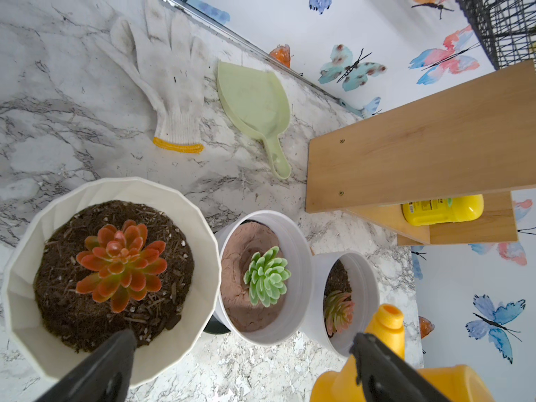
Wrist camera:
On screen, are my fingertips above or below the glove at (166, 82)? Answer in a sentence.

The fingertips appear below the glove at (166, 82) in the frame.

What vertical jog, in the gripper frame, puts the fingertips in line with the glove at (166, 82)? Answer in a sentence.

Move 3.6 in up.

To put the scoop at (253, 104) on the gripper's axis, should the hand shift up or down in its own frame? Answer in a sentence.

You'd move up.

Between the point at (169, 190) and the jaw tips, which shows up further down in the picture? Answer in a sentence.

In the picture, the jaw tips appear further down.

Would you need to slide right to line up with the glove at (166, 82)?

No

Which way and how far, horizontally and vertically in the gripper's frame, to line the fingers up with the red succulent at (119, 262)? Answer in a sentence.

Move 3.7 in left and 1.0 in down.

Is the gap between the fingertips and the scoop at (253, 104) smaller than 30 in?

Yes

